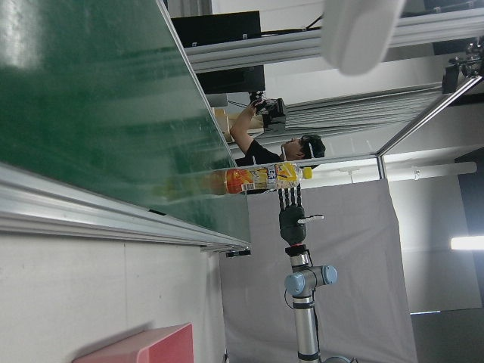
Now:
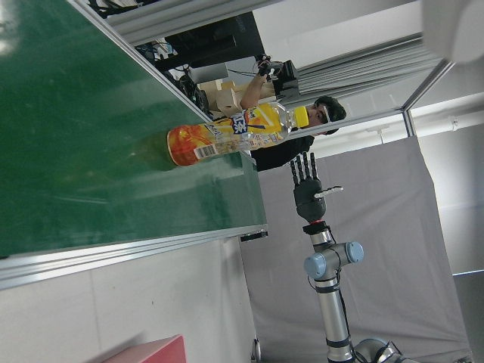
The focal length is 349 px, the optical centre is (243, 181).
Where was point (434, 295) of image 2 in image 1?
[392, 323]
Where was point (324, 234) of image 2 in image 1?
[302, 256]
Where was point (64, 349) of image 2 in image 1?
[106, 319]
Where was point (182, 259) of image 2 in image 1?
[181, 264]
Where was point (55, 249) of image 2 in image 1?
[178, 218]
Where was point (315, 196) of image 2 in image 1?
[298, 221]
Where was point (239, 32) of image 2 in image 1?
[248, 70]
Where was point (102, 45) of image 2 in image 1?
[190, 79]
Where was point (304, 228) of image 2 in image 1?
[286, 249]
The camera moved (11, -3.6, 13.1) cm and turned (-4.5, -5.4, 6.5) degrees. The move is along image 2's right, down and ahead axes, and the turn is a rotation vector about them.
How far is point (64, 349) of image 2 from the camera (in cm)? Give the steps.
Match in image 1: (106, 319)
Lens distortion: small
With the camera's turn undone = (106, 319) rotated by (4.5, 5.4, -6.5) degrees = (160, 297)
Disparity in x = 160 - 64 = 96 px
Pixels from centre = 160 - 243 = -83 px
Depth = (focal length · move right - pixels from centre · move ahead) / disparity = (349 · 11 - (-83) · 13.1) / 96 = (3839 - (-1087.3)) / 96 = 4926.3 / 96 = 51.3 cm
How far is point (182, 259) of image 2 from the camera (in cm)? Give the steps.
Match in image 1: (181, 264)
Lens distortion: small
With the camera's turn undone = (181, 264) rotated by (4.5, 5.4, -6.5) degrees = (223, 239)
Disparity in x = 223 - 182 = 41 px
Pixels from centre = 223 - 243 = -20 px
Depth = (focal length · move right - pixels from centre · move ahead) / disparity = (349 · 11 - (-20) · 13.1) / 41 = (3839 - (-262)) / 41 = 4101 / 41 = 100.0 cm
